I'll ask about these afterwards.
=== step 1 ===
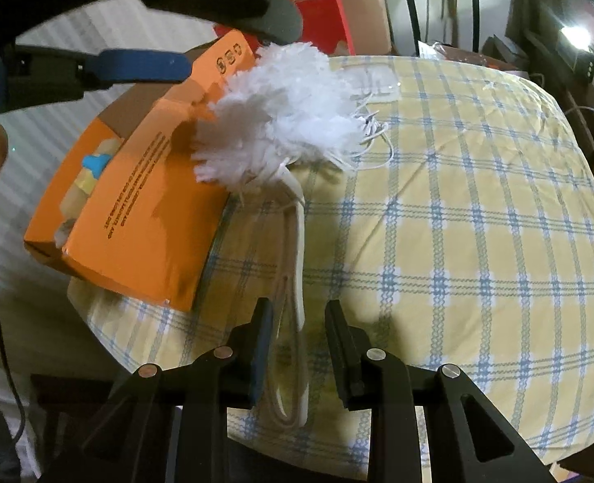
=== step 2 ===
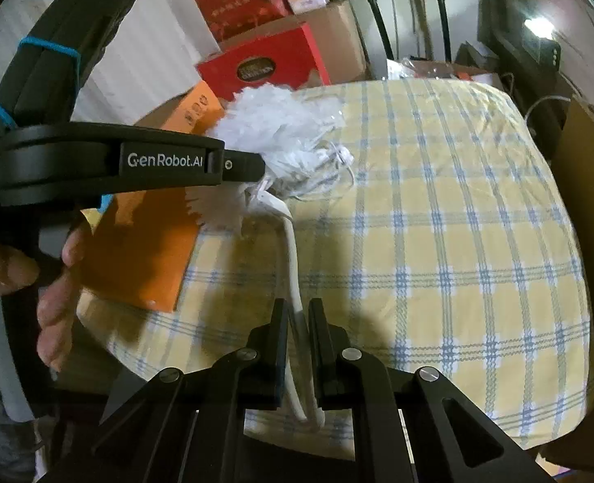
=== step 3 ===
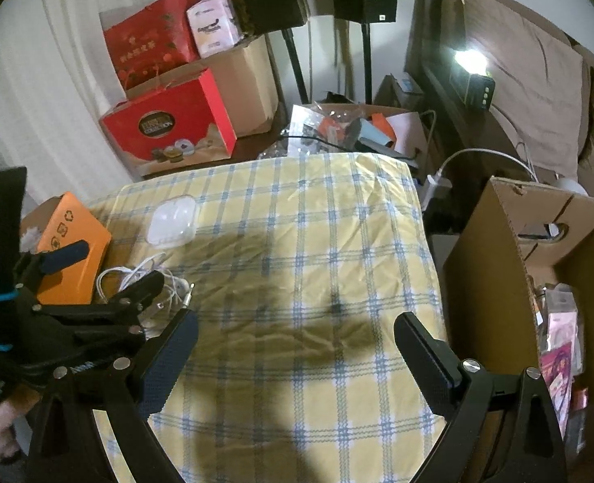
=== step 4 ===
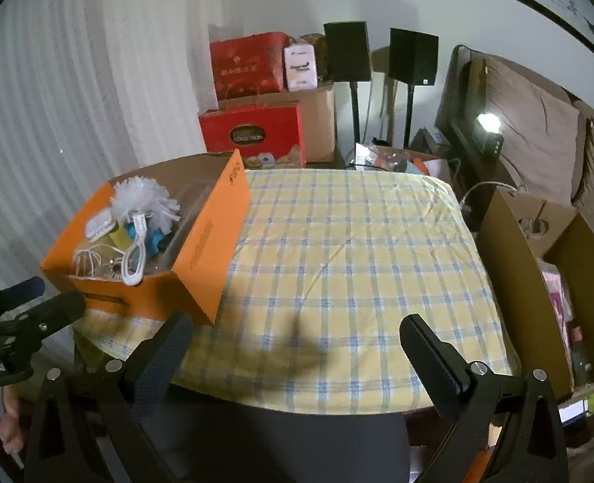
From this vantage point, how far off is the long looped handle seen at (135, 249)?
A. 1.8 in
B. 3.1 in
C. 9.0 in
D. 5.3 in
C
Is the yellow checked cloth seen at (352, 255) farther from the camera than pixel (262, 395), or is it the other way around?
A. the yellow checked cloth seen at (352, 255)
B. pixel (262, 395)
A
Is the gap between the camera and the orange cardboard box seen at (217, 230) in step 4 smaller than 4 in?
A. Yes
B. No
B
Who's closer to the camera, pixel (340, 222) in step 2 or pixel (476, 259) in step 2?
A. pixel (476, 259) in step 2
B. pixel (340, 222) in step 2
A
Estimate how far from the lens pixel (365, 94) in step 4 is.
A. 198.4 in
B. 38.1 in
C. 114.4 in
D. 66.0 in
B
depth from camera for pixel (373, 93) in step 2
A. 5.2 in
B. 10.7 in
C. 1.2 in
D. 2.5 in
B
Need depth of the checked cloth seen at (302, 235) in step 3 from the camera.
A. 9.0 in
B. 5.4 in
A
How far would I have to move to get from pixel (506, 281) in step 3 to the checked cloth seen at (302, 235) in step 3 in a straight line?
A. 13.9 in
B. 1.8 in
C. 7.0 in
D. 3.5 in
C
